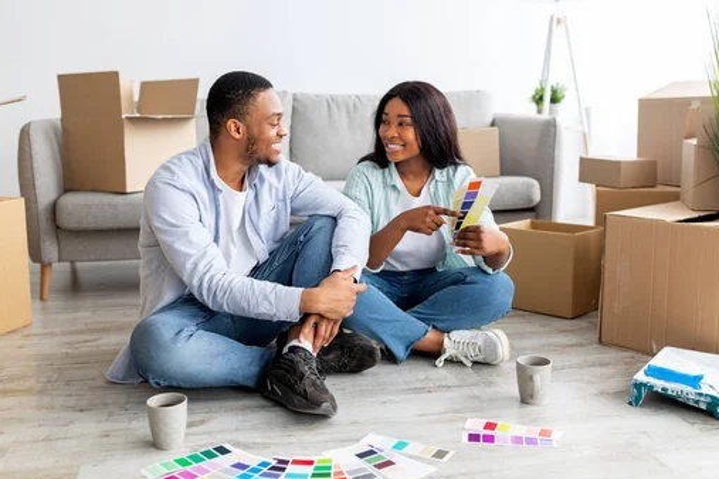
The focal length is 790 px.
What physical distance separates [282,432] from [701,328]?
1194mm

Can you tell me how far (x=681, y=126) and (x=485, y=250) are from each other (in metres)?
1.12

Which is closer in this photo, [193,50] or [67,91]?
[67,91]

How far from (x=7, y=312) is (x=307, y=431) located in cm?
137

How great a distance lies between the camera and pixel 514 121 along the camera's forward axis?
149 inches

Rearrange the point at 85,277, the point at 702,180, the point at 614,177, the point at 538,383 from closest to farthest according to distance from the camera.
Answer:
the point at 538,383
the point at 702,180
the point at 614,177
the point at 85,277

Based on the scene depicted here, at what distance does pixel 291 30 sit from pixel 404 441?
3.09 metres

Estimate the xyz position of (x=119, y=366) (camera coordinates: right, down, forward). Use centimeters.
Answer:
(-63, 34, 208)

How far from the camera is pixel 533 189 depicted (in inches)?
137

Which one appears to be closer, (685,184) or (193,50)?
(685,184)

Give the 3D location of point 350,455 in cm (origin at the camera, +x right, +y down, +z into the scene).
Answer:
(-2, 45, 163)

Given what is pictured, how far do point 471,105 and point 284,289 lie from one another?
2349mm

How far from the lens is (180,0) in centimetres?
413

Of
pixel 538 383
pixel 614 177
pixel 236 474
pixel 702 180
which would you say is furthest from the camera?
pixel 614 177

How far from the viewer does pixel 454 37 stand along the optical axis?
15.2 ft

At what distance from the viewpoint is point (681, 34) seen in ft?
16.6

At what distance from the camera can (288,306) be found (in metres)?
1.81

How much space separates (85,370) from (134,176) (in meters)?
1.07

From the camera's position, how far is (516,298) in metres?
2.84

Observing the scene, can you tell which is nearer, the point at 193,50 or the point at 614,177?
the point at 614,177

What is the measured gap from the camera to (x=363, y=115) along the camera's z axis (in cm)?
379

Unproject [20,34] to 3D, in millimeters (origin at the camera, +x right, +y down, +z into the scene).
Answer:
(-1705, -1031, 3946)

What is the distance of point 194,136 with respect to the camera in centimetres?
326
